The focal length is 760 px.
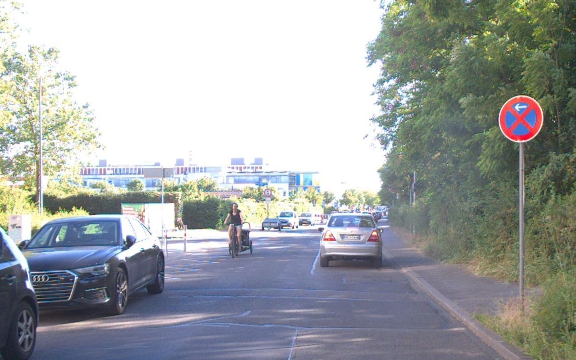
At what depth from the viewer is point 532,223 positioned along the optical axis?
1520cm

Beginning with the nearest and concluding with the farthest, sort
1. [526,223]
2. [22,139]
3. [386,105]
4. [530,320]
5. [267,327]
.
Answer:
[530,320], [267,327], [526,223], [386,105], [22,139]

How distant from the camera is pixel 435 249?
23.3m

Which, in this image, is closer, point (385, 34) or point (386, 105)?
point (385, 34)

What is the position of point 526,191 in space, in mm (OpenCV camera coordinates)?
(5261, 240, 16550)

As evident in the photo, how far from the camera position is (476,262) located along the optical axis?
63.5 feet

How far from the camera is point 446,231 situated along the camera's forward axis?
2289 cm

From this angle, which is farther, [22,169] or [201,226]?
[201,226]

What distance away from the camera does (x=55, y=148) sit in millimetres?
48062

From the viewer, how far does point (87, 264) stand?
36.4ft

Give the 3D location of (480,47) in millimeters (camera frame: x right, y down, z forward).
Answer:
(4556, -2997, 17958)

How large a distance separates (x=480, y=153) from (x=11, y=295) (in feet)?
50.0

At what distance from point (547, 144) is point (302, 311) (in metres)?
7.96

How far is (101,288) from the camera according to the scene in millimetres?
11020

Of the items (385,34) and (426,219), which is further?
(426,219)

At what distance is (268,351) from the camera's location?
329 inches

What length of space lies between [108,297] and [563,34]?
588 inches

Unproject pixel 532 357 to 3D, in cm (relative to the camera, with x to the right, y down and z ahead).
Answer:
(250, 173, 761)

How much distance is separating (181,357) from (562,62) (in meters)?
14.0

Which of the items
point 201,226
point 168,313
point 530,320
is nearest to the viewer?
point 530,320

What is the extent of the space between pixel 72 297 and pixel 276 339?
338 centimetres

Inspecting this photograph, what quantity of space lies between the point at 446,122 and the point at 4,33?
2727 centimetres

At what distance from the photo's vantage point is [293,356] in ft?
26.2
